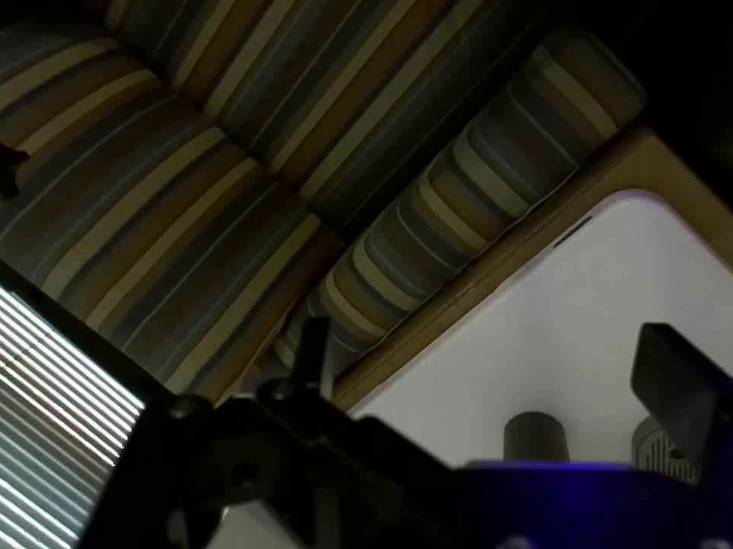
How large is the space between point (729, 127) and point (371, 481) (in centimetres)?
67.9

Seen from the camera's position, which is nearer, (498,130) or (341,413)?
(341,413)

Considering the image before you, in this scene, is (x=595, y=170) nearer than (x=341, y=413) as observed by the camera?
No

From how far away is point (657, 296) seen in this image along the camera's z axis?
26.13 inches

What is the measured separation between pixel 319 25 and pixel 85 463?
92.5cm

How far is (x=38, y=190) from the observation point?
76.6 centimetres

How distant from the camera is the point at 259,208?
35.28 inches

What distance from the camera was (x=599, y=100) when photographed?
62.7 cm

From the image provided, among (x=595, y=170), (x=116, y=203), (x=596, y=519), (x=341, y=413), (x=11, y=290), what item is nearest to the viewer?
(x=596, y=519)

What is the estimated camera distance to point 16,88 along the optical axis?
2.626 feet

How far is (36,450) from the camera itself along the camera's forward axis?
3.535 ft

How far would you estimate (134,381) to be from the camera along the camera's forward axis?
1183mm

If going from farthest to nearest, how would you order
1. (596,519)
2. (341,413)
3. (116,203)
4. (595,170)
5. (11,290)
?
(11,290), (116,203), (595,170), (341,413), (596,519)

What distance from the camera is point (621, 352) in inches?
27.87

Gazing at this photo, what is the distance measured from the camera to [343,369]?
90.1cm

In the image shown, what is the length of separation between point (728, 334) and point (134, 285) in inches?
30.13

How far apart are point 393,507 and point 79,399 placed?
123.9 centimetres

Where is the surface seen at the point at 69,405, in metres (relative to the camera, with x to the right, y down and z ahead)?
(-0.592, 0.262, 1.137)

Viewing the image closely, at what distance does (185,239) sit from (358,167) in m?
0.304

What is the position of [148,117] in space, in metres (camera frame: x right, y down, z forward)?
(-0.333, -0.241, 0.870)

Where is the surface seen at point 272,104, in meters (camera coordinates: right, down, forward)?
(-0.154, -0.279, 0.924)

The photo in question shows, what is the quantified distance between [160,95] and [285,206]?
266mm
